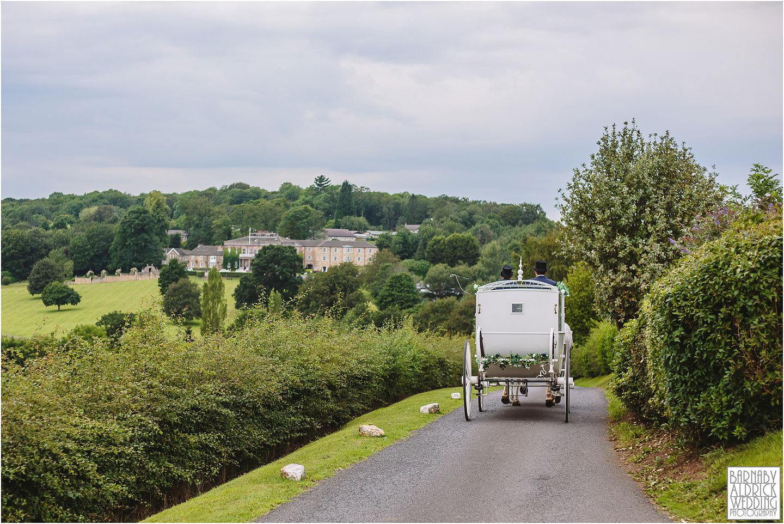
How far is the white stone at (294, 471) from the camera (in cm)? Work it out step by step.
Edges: (280, 472), (305, 472)
Physical size ≈ 38.2 cm
Size in the image = 305 - 280 = 25 px
Focal length ≈ 630 px
Depth = focal length * physical size / size in the image = 630 * 38.2 / 25 = 962.6 cm
